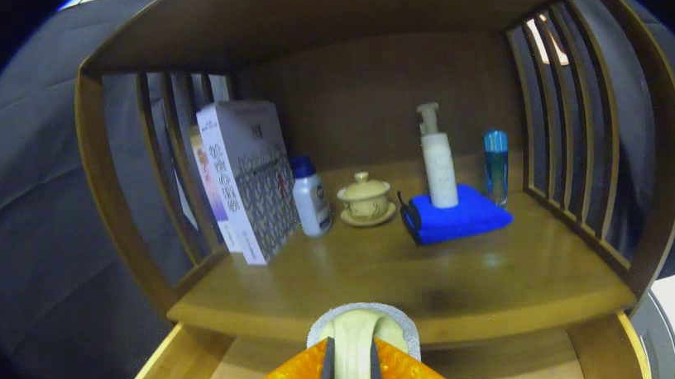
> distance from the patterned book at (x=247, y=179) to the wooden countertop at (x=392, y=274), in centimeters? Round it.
22 centimeters
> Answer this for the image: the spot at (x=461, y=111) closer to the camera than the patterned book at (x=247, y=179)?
no
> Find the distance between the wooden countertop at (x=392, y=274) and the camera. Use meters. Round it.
0.27 meters
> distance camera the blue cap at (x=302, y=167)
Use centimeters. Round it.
38 centimeters
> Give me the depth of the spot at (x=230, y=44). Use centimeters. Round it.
32 centimeters
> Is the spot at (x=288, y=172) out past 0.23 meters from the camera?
yes
